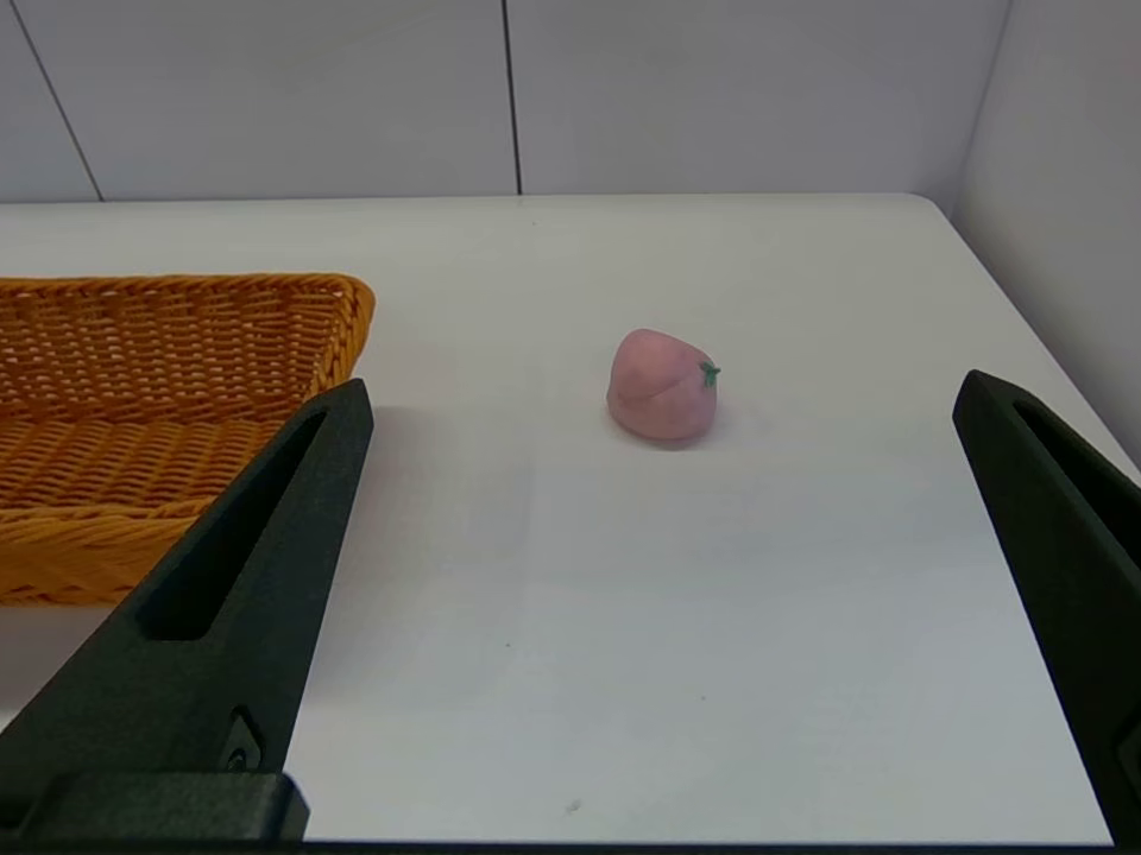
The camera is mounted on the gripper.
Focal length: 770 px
width of the peach in scene - 5.5 centimetres
real distance the peach located at (662, 385) to the basket located at (67, 415) - 32.5 centimetres
the peach z-depth - 37.4 centimetres
